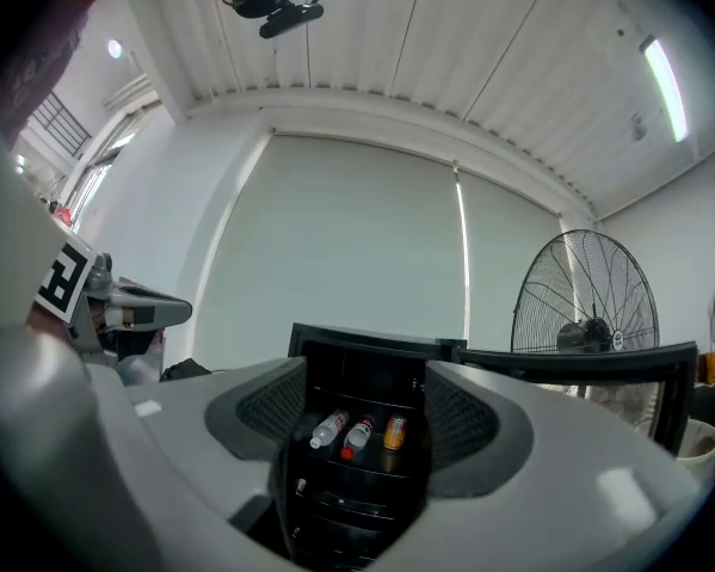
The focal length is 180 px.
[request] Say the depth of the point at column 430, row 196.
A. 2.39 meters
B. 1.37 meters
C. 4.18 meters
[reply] B.
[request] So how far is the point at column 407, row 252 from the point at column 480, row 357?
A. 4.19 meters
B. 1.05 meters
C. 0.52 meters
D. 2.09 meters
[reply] B.
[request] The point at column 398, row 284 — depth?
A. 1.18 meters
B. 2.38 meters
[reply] A.
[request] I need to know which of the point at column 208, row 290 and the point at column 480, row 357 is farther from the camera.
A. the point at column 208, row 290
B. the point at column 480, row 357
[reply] A.
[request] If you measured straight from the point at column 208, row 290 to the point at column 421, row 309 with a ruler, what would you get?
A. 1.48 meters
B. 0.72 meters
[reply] A.
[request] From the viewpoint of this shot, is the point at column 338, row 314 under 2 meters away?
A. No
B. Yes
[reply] B.
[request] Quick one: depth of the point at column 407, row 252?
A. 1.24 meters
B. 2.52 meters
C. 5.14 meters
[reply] A.
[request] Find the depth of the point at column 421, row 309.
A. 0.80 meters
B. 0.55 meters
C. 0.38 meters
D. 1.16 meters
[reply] D.
